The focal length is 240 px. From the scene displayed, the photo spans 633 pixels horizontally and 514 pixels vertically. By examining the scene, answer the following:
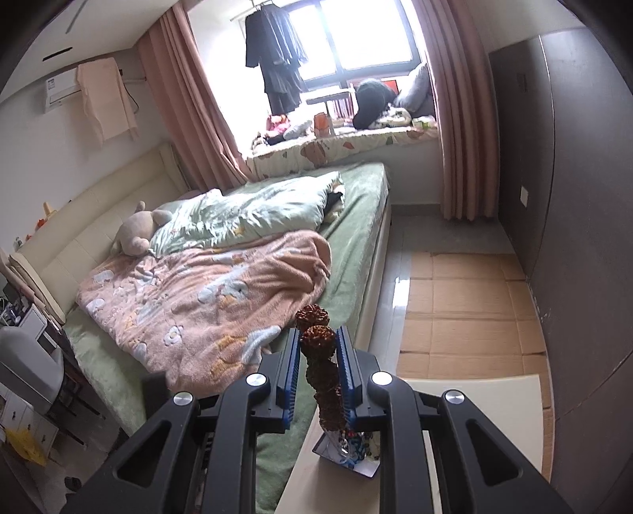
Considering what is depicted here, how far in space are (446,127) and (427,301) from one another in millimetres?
1021

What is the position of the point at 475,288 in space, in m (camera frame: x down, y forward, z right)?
(0.090, 1.052, 0.810)

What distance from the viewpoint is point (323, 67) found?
1.93 m

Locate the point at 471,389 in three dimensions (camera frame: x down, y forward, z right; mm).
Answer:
(222, 346, 287)

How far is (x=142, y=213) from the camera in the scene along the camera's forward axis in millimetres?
1317

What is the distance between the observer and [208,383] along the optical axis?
16.95 inches

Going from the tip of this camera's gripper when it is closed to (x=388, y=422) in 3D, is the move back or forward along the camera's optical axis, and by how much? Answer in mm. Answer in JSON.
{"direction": "back", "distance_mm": 71}

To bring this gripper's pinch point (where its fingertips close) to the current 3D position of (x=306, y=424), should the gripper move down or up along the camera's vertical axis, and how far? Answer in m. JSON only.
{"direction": "down", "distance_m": 0.259}

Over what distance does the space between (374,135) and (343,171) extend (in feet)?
1.15

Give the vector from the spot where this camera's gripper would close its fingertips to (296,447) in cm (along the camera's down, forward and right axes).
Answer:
(29.0, 23.3, -3.8)

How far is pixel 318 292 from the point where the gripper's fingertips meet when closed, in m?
0.54

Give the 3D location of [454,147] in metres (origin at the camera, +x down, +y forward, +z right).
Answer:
(-0.746, 1.169, 0.837)

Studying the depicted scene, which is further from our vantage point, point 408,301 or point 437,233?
point 437,233

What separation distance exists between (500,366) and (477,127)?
4.318 ft

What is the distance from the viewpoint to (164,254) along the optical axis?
113.6cm

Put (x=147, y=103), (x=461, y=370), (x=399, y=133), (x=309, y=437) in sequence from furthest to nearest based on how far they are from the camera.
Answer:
(x=147, y=103)
(x=399, y=133)
(x=461, y=370)
(x=309, y=437)

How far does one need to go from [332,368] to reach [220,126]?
2174mm

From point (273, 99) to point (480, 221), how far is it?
200.4 cm

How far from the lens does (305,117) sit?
7.151 ft

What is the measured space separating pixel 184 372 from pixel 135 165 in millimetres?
2289

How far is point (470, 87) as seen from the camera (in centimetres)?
88.9

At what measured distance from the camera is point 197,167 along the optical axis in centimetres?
200.9

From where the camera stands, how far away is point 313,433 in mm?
374

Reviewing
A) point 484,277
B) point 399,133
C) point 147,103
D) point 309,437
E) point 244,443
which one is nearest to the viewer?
point 244,443

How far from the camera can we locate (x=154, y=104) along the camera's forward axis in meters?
1.66

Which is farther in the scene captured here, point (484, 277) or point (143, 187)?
point (143, 187)

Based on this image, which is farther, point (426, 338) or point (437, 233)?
point (437, 233)
